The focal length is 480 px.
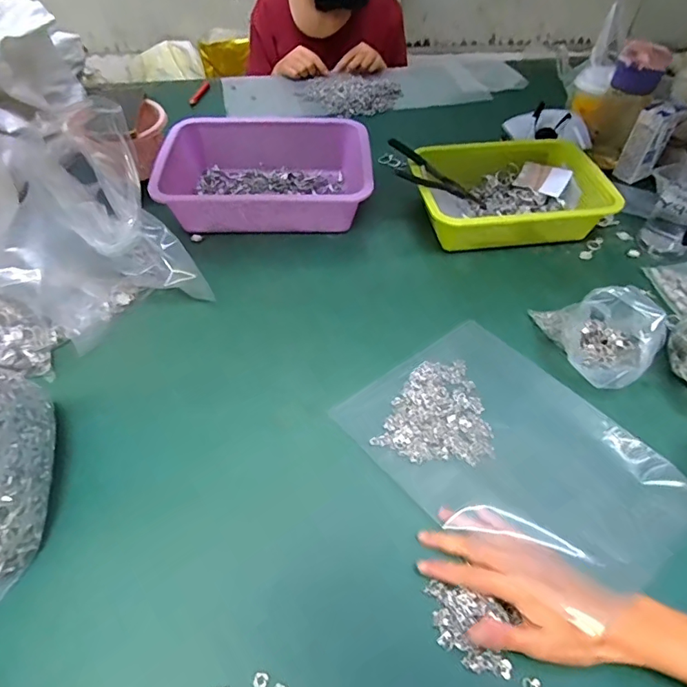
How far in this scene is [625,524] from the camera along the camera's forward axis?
16.10 inches

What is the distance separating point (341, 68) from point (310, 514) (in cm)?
100.5

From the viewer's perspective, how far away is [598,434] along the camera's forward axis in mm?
486

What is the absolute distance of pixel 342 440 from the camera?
483mm

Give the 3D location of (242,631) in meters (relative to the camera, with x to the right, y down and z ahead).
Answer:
(-0.080, 0.227, 0.379)

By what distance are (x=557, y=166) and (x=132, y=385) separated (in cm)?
68.8

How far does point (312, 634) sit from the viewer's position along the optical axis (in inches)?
14.78

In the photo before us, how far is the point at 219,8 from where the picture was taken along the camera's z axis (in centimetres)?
171.6

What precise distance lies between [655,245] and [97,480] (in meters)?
0.773

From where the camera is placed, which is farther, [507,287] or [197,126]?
[197,126]

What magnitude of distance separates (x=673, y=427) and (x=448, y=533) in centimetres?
29.4

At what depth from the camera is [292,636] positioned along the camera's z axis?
0.375 metres

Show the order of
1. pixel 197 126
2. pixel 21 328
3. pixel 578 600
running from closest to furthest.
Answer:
pixel 578 600, pixel 21 328, pixel 197 126

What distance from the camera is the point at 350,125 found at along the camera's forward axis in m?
0.753

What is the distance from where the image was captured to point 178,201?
2.155 ft

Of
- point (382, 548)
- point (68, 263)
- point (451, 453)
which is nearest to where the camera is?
point (382, 548)

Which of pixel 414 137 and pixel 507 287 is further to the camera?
pixel 414 137

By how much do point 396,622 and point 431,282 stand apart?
15.94 inches

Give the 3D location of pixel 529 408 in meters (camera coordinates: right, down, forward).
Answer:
(0.194, 0.068, 0.503)

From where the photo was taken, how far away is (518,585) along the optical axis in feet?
1.200

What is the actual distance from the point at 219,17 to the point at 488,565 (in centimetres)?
199.7

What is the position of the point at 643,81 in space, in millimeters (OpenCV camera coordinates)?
(456, -399, 732)

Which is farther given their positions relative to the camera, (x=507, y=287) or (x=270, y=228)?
(x=270, y=228)
